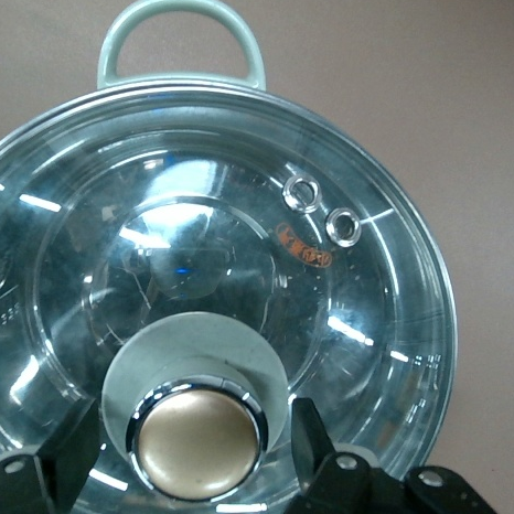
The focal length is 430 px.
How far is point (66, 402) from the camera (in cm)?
20.3
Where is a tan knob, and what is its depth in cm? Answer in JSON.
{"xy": [196, 441], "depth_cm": 13.7}
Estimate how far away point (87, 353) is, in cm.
21.0
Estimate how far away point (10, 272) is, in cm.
19.0
